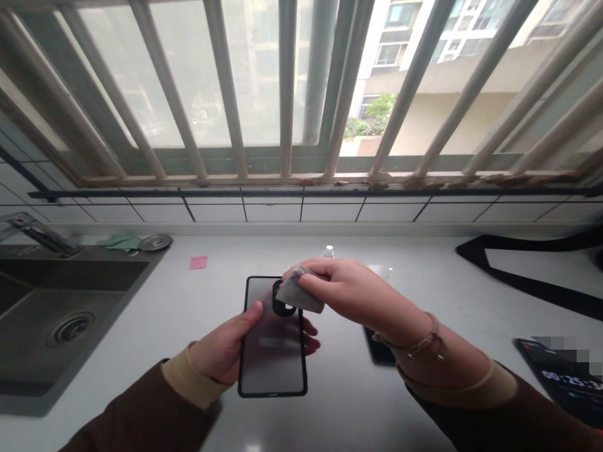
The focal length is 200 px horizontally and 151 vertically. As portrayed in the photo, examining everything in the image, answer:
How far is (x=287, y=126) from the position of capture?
383 millimetres

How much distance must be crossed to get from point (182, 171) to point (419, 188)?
0.549 m

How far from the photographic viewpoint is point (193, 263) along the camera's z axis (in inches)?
18.26

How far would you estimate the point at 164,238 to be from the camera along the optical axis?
0.525 m

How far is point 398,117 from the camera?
395mm

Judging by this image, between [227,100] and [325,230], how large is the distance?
0.436 metres

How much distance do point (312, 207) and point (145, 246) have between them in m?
0.476

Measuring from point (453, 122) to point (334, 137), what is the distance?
0.665 ft

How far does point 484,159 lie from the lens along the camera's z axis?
0.481m

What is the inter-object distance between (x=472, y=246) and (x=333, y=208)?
1.220 ft

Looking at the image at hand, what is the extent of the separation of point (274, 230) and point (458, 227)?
485 millimetres

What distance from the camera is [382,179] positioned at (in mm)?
482

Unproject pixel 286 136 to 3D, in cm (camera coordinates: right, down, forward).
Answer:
(-3.1, -23.5, 39.8)

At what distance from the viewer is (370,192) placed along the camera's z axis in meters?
0.504

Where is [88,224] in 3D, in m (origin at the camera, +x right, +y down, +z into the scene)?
(-0.624, -0.006, 0.502)

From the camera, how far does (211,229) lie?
1.800ft

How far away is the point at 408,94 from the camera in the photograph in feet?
1.206

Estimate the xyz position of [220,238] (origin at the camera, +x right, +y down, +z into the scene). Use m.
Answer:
(-0.239, 0.051, 0.561)
